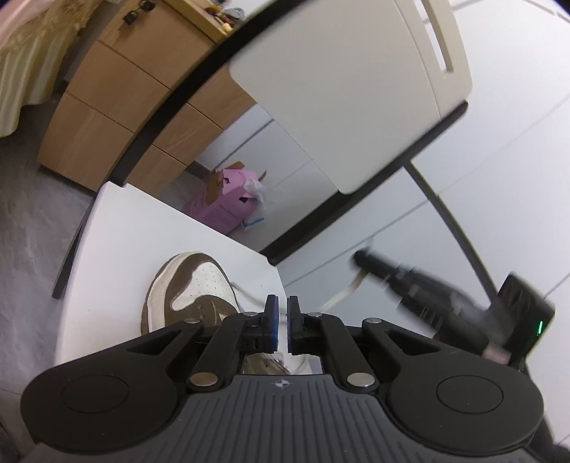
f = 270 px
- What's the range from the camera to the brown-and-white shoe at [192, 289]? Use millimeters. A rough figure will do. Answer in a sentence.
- It's about 228 mm away.
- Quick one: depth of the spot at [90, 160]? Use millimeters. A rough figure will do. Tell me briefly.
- About 551 mm.
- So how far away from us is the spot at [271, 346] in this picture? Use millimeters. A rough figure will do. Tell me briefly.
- Depth: 103 mm.
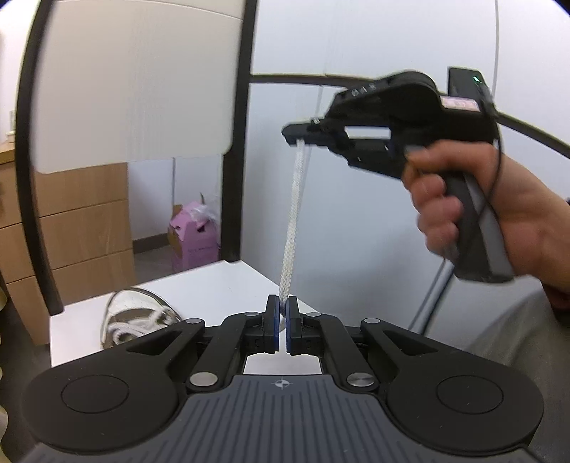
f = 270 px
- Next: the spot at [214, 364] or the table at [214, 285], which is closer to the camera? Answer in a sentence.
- The spot at [214, 364] is nearer.
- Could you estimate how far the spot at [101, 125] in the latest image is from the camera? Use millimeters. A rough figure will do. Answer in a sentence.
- I'd say 248 mm.
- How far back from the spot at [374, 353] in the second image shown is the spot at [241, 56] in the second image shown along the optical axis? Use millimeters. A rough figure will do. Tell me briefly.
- 253 mm behind.
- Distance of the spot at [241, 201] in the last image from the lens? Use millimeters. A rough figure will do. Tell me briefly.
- 426 mm, roughly.
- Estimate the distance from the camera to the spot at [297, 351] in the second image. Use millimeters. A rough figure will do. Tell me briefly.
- About 97 mm from the camera.
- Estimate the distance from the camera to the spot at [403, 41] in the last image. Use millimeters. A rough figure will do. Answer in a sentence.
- The camera is 357 mm from the spot at [403, 41] in the last image.
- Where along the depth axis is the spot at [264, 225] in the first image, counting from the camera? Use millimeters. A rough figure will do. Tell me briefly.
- About 895 mm.
